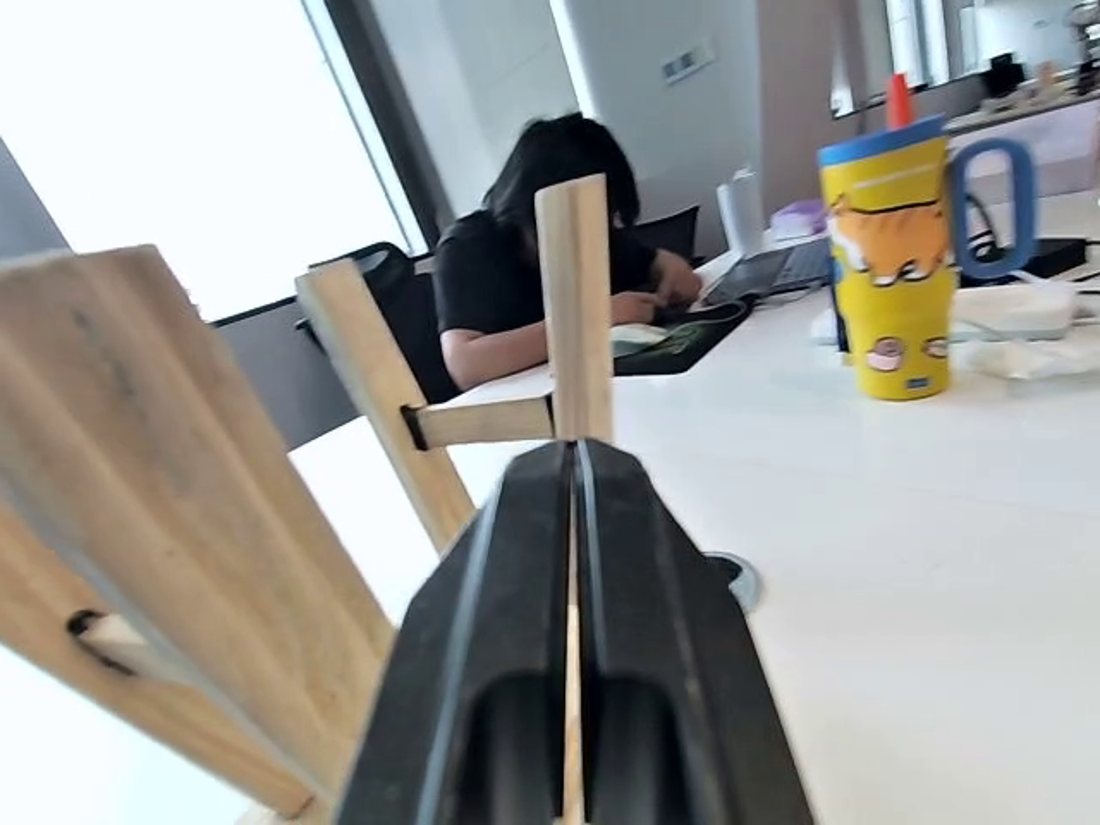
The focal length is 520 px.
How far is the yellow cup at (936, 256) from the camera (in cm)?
38.1
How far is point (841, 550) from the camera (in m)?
0.299
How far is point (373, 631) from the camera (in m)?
0.161
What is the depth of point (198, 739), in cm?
19.7
